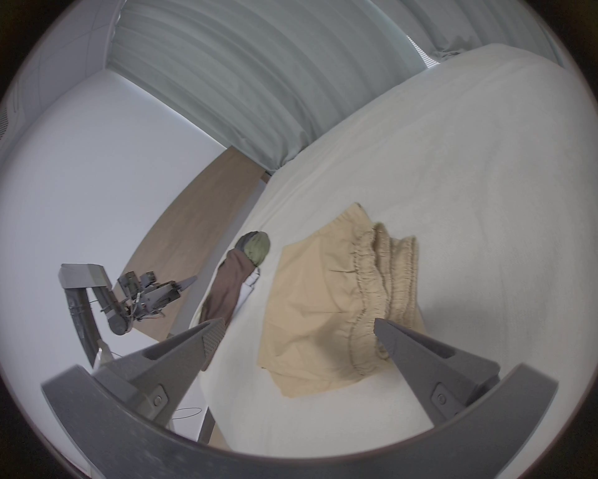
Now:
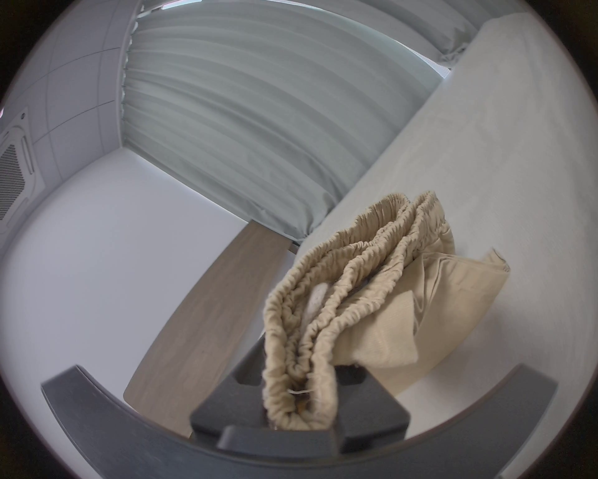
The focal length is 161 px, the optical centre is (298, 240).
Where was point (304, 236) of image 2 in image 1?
[277, 167]
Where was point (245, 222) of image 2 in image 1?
[224, 147]
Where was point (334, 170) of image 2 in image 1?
[315, 114]
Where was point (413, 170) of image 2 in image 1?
[367, 124]
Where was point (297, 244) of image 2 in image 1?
[269, 174]
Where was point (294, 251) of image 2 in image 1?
[265, 180]
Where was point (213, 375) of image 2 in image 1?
[191, 274]
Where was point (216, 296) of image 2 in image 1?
[196, 207]
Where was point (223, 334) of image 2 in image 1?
[200, 239]
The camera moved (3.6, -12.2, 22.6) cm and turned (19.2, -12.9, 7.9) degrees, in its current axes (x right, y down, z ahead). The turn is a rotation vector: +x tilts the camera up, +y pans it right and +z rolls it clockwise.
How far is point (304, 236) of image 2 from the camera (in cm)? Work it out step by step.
Match in image 1: (277, 167)
Lens distortion: small
With the camera's turn undone = (277, 167) rotated by (-19.2, 12.9, -7.9) degrees = (308, 227)
Shift in y = 227 - 236 = -9 px, too small to triangulate
Depth: about 127.2 cm
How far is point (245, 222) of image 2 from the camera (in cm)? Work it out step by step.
Match in image 1: (224, 147)
Lens distortion: too large to triangulate
Depth: about 133.2 cm
